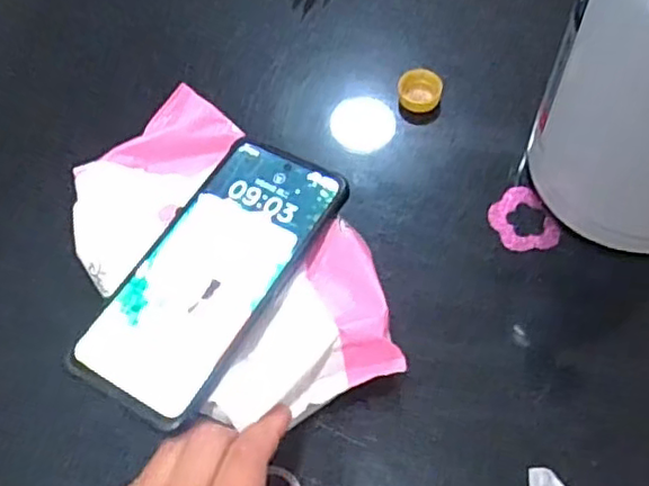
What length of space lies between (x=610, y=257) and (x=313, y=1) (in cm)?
30.1

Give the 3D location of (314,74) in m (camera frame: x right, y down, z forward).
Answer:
(-0.007, -0.125, 0.511)

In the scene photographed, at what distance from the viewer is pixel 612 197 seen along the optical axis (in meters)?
0.40

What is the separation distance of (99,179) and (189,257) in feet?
0.29

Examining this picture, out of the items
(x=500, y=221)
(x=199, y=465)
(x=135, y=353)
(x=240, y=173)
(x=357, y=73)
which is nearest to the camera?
(x=199, y=465)

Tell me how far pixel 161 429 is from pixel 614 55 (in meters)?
0.29

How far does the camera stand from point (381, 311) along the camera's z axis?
359 millimetres

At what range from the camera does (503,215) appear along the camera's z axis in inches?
17.60

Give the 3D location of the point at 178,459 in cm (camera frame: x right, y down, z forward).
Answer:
(-6.7, 10.0, 32.0)

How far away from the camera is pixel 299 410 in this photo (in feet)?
1.18

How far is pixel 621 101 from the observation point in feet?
1.17

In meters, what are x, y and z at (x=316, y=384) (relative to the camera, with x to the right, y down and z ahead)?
(-0.004, 0.075, 0.368)

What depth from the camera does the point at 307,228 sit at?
37.9 centimetres

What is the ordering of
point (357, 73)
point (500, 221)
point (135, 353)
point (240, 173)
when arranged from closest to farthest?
1. point (135, 353)
2. point (240, 173)
3. point (500, 221)
4. point (357, 73)

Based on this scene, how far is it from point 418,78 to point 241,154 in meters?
0.15

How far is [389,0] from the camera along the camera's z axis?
54.4 cm

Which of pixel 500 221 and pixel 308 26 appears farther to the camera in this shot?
pixel 308 26

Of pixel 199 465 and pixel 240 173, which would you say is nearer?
pixel 199 465

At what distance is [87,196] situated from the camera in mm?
419

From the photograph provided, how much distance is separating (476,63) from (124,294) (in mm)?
305

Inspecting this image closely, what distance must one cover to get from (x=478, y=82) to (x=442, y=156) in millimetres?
75

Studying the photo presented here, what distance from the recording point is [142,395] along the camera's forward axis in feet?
1.11

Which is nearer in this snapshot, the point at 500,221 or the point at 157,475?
the point at 157,475
